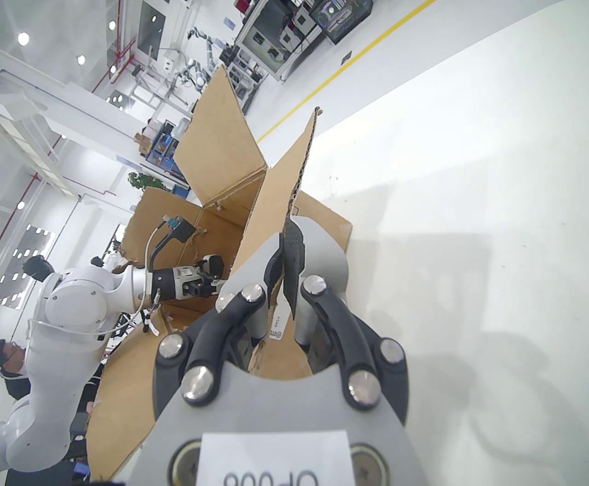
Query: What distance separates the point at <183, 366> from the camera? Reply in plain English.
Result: It's 6.7 centimetres away.
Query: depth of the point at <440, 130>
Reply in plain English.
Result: I'd say 27.0 centimetres.
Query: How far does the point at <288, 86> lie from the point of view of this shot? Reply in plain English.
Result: It's about 305.3 centimetres away.
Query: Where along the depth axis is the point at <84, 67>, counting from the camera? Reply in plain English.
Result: 518.3 centimetres from the camera.
